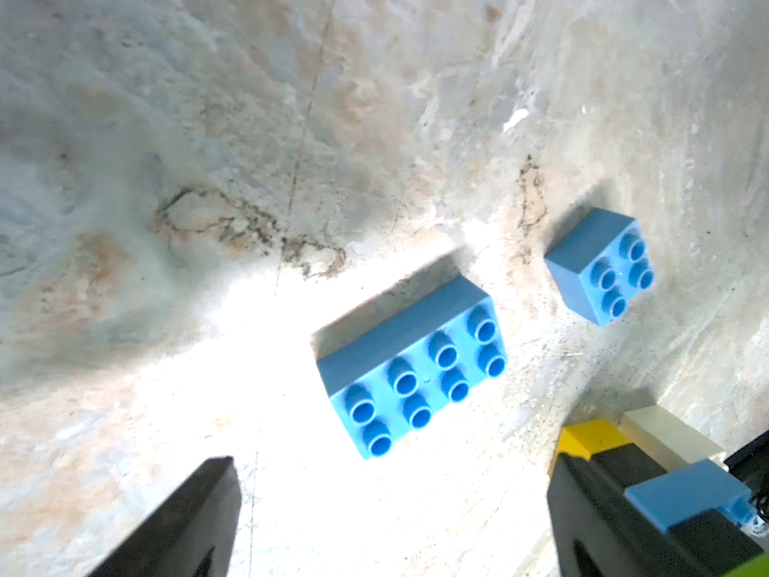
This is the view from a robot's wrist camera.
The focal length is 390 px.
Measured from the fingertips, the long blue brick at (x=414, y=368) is 4.0 cm away.
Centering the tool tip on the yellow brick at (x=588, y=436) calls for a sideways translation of 10.3 cm right.
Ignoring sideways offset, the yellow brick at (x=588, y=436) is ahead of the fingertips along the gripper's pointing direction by 7.9 cm.
